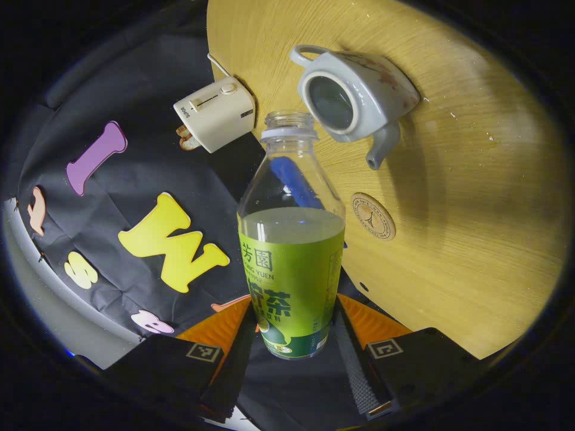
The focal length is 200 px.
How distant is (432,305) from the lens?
0.306 meters

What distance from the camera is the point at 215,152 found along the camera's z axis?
502 millimetres

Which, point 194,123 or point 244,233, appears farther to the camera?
point 194,123

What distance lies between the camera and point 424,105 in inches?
4.14

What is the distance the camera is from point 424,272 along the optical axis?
28.1 centimetres

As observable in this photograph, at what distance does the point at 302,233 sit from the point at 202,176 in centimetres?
51.3

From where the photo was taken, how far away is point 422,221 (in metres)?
0.218

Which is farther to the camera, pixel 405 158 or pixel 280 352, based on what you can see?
pixel 405 158

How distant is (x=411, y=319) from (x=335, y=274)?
26.40 inches

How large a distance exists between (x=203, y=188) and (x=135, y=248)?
369mm

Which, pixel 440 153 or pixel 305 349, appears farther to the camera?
pixel 440 153

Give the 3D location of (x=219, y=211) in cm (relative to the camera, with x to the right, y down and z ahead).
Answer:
(-20.7, -1.4, 54.9)

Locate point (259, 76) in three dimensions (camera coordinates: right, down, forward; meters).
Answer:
(-0.056, -0.310, 0.273)

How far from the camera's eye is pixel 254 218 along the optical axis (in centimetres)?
9.0

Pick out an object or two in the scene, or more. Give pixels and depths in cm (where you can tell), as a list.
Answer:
- coaster [373, 216]: 33.9 cm
- teapot [354, 99]
- water bottle [291, 239]

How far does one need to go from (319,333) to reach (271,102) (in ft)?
1.395

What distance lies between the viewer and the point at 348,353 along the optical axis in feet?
0.232

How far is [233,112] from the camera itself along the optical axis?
30.1 centimetres
